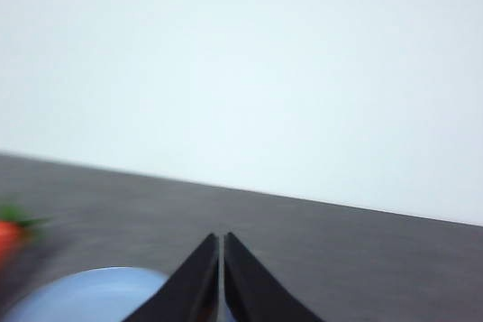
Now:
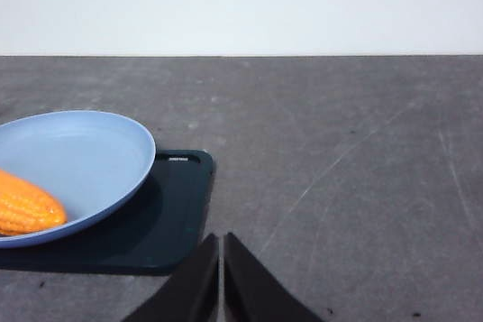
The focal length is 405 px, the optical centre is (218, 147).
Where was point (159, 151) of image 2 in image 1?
hidden
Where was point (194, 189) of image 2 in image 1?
out of view
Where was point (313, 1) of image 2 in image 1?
[352, 161]
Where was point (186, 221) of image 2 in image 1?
out of view
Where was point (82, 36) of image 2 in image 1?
[142, 160]
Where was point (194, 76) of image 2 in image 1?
[236, 217]
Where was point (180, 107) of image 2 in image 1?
hidden
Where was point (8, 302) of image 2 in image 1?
out of view
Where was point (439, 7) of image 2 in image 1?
[471, 183]
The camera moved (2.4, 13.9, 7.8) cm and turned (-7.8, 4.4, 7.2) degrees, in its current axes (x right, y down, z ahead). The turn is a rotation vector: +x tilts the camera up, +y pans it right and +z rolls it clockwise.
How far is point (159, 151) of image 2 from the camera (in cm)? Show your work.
Match in image 1: hidden, so can't triangulate
Estimated depth ≈ 43.3 cm
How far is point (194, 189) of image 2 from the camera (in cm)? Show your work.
Match in image 1: out of view, so can't triangulate
Estimated depth ≈ 37.1 cm
